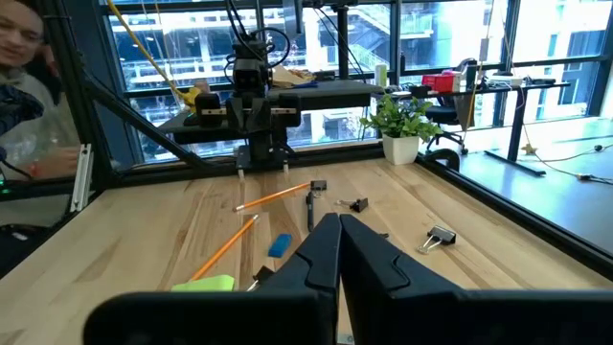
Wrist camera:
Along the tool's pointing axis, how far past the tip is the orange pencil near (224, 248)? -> Roughly 283mm
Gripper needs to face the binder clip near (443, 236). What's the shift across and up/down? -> 173mm to the right; 180mm down
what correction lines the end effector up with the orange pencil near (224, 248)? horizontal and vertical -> 137mm to the left; 202mm down
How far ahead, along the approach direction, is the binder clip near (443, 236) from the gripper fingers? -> Roughly 282mm
